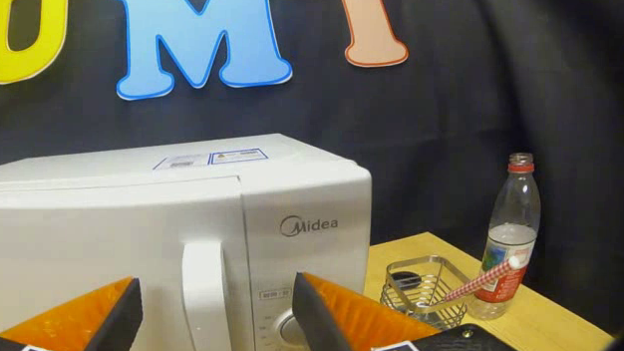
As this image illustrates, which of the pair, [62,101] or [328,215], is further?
[62,101]

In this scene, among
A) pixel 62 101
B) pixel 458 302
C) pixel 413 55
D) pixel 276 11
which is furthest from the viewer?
pixel 413 55

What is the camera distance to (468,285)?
0.829 feet

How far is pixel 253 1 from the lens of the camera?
55.8 centimetres

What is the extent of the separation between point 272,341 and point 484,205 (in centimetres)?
72.2

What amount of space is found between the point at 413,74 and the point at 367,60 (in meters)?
0.114

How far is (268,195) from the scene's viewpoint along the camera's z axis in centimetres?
15.4

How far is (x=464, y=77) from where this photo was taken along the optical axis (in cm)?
68.8

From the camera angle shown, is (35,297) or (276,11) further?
(276,11)

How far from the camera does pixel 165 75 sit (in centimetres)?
52.6

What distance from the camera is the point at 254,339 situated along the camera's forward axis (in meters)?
0.175

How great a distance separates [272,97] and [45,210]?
0.508 meters

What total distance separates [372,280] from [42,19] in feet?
2.714

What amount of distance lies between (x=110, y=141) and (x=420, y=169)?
629 millimetres

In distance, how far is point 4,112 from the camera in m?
0.429

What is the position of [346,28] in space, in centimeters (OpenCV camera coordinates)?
(9.0, -34.4, 62.1)

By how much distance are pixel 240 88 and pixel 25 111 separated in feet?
1.463

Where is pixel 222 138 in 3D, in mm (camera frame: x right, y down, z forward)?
(-161, -78, 573)

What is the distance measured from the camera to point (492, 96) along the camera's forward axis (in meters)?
0.716

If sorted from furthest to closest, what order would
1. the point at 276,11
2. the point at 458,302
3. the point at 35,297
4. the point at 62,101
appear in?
the point at 276,11 > the point at 62,101 > the point at 458,302 > the point at 35,297

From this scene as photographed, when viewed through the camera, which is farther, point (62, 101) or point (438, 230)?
point (438, 230)

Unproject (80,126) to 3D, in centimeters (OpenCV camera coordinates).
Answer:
(-42.5, -10.2, 48.9)

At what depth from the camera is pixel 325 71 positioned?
2.016 ft
